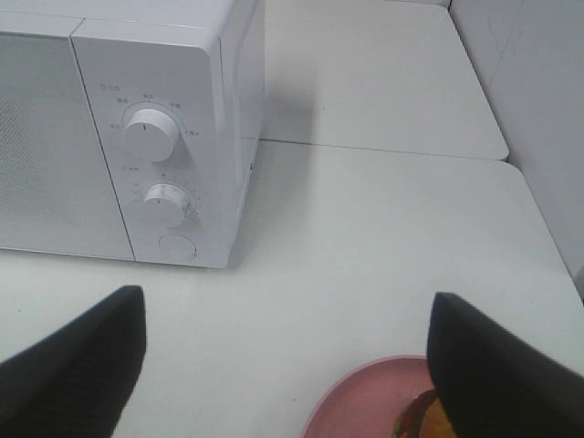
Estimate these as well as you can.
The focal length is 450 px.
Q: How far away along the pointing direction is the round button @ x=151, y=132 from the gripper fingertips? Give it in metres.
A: 0.225 metres
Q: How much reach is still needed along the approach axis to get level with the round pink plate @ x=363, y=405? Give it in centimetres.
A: 18.6 centimetres
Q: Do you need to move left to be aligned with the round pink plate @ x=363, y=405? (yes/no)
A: no
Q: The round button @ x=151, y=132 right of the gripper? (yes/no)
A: no
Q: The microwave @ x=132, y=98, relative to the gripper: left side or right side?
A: left
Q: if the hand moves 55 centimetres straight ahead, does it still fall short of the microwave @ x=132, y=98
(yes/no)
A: no
